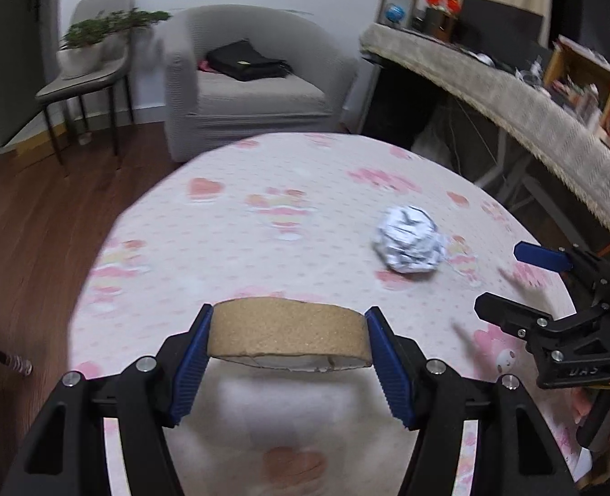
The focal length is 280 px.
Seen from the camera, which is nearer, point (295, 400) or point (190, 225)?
point (295, 400)

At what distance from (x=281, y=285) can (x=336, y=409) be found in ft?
0.275

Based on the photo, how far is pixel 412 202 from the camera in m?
0.268

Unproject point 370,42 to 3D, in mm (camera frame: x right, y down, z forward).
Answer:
(386, -1140, 1219)

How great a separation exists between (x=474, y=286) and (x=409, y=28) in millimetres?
1705

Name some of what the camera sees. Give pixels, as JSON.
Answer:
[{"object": "cork-faced ring", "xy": [290, 331]}]

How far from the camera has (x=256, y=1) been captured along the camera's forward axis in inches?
37.84

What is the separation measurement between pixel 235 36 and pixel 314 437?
144.1 centimetres

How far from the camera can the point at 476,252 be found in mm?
239

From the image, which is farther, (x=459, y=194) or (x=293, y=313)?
(x=459, y=194)

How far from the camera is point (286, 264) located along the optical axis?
18.8cm

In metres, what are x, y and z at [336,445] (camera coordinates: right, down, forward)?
(0.018, 0.102, 0.117)

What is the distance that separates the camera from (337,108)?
983mm

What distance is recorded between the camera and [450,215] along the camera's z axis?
271mm

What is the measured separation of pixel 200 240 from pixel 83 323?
3.94 inches

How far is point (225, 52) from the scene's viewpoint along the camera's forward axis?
96.5cm

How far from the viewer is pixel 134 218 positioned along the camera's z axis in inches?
7.30

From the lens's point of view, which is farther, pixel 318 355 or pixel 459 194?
pixel 459 194
